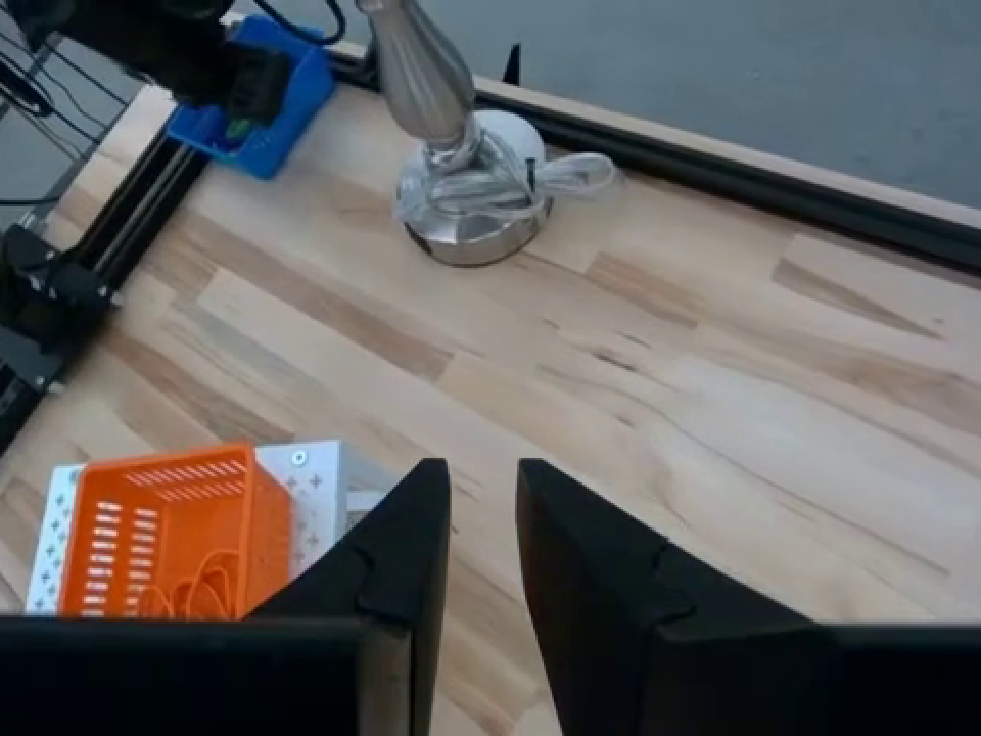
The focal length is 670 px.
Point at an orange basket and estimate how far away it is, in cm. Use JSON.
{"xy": [180, 530], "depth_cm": 39.0}
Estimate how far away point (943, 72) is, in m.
1.35
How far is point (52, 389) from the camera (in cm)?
66.5
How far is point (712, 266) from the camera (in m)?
0.47
